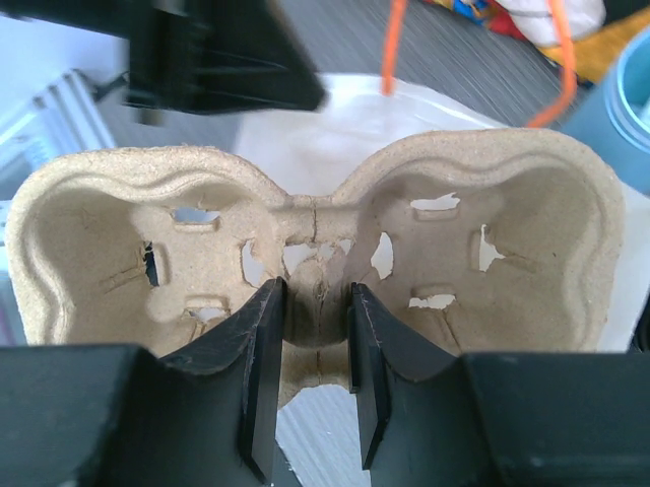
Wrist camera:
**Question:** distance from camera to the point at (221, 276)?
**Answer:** 17.4 centimetres

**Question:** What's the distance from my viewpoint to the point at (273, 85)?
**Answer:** 20.0 centimetres

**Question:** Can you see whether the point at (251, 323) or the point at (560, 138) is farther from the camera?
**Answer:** the point at (560, 138)

